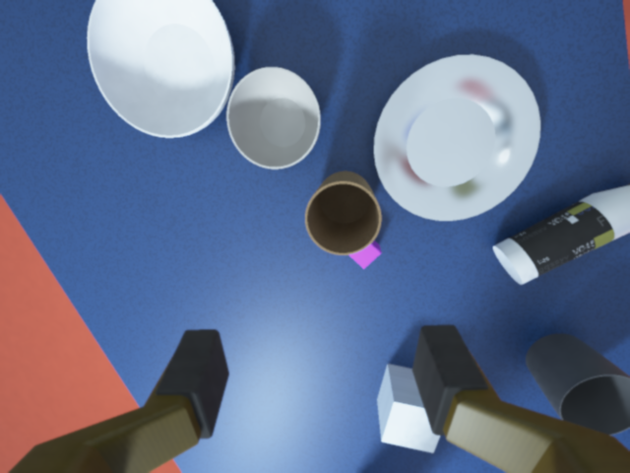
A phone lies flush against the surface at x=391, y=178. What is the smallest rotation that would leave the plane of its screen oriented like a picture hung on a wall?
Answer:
72 deg
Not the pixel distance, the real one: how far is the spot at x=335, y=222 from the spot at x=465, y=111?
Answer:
16 centimetres
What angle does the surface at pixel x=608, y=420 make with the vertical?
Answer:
2 deg
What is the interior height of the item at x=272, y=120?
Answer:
4 centimetres
